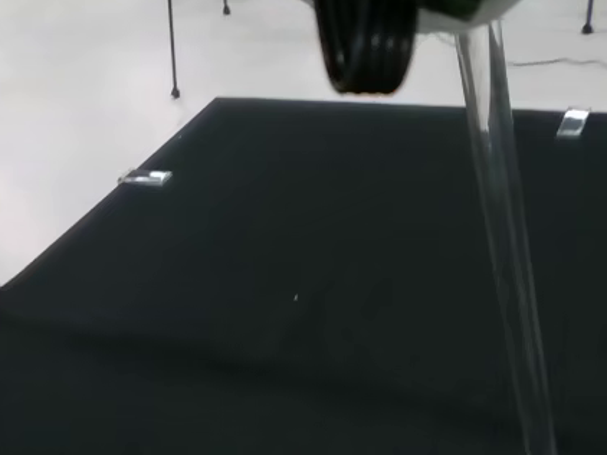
Which one is less deep in the scene, the surface at [147, 94] or the surface at [291, 454]?
=> the surface at [291, 454]
Does the surface at [564, 252] appear deeper in the image than the surface at [193, 172]? Reply YES or NO.
=> NO
how far the surface at [291, 454] from the surface at [82, 301]
=> 222 millimetres
